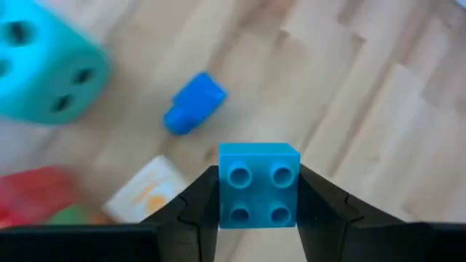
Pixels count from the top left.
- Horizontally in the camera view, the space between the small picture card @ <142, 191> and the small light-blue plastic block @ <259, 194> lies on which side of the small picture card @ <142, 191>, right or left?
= right
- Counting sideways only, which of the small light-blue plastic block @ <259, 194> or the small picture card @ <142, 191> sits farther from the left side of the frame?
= the small light-blue plastic block
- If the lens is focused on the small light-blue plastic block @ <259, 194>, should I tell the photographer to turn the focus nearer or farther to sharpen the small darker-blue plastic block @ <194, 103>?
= farther
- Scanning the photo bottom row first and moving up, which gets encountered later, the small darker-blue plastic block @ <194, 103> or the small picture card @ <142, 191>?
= the small darker-blue plastic block
